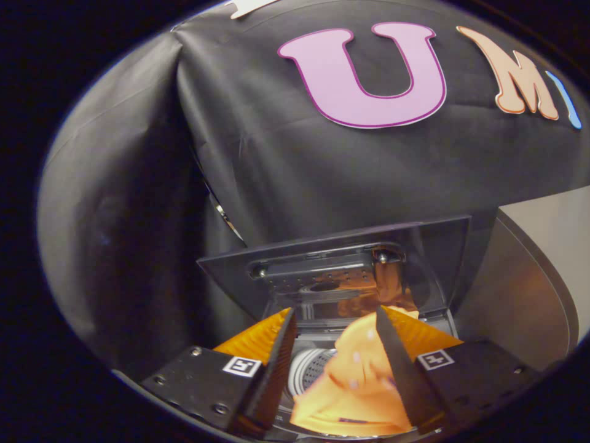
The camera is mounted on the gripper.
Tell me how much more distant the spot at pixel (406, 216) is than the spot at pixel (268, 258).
167 millimeters
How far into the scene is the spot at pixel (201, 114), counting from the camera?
307 millimeters
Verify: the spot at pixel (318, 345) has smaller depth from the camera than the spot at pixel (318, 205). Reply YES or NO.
YES
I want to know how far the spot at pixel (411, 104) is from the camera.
266 millimeters
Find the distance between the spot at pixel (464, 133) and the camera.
253 millimeters
